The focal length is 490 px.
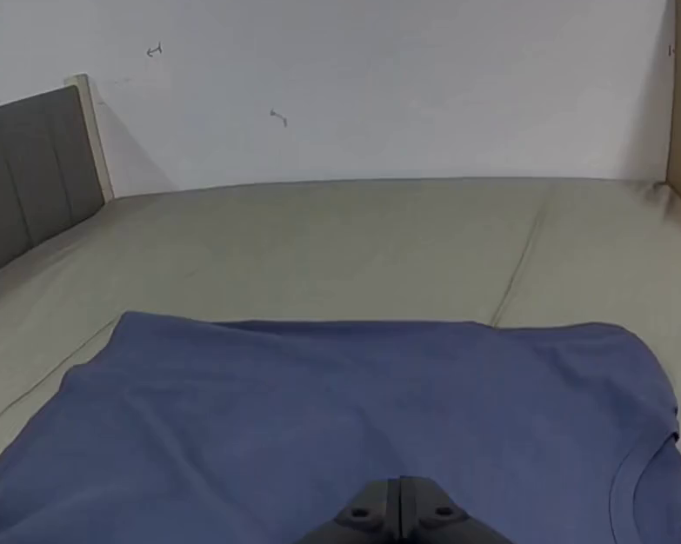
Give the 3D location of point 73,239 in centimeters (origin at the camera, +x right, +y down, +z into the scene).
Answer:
(-64.2, -7.9, 108.2)

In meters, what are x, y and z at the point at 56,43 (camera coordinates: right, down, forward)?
(-0.871, -0.683, 1.241)

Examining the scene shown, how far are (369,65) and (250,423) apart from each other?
2.892 ft

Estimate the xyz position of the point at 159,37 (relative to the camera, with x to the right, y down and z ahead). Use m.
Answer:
(-0.485, -0.610, 1.157)

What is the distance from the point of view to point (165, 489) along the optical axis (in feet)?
1.232

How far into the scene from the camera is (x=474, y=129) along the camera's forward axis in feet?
3.479

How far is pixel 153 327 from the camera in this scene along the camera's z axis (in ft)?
2.014

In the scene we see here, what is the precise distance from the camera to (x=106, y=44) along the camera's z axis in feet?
3.953

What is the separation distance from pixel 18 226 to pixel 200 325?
78.9cm

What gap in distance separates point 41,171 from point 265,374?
100.0cm

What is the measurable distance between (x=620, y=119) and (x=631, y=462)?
0.891 m

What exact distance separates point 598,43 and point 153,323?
1.015 metres

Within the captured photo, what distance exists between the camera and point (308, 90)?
112.4 cm

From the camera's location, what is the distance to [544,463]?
35.1 centimetres

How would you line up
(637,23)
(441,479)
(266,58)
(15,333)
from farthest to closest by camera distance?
(266,58), (637,23), (15,333), (441,479)

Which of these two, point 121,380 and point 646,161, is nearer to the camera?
point 121,380

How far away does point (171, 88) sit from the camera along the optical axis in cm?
121.4

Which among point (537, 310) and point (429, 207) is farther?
point (429, 207)

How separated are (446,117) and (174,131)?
0.721m

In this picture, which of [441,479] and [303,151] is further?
[303,151]

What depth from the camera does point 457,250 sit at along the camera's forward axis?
733mm

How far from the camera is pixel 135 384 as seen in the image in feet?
1.688

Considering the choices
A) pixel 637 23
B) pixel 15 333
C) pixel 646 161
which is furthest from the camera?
pixel 646 161
